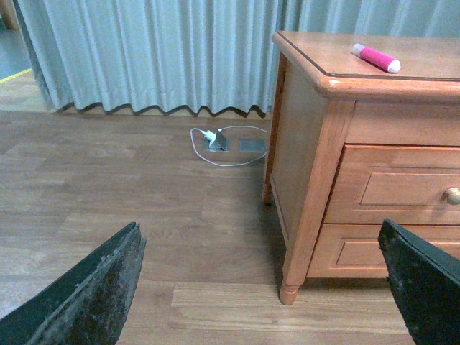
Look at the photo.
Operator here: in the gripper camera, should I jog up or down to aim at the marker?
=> Up.
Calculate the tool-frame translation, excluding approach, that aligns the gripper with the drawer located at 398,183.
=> 252 mm to the right, then 163 mm down.
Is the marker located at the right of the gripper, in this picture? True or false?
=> True.
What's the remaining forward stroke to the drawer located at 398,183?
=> 298 mm.
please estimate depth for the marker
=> 356 mm.
